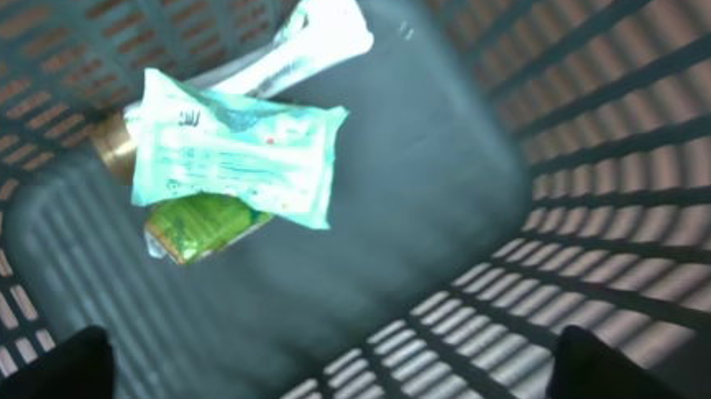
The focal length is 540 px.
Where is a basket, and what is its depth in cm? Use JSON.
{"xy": [590, 146], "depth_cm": 33.3}
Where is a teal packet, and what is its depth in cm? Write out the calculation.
Pixel: (229, 143)
Edges: (138, 136), (331, 162)
Size in the image = √((331 - 138)² + (162 - 136)²) = 195 px
True size ≈ 12.3 cm
Distance = focal length · true size / size in the image = 540 · 12.3 / 195 = 34.1 cm
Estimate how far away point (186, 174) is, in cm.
33.0
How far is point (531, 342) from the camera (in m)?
0.257
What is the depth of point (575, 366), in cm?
7.8
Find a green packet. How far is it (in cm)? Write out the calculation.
Pixel: (199, 222)
Edges: (148, 241), (249, 208)
Size in the image = √((249 - 148)² + (241 - 208)²) = 106 px
True size ≈ 6.8 cm
Distance = focal length · true size / size in the image = 540 · 6.8 / 106 = 34.6 cm
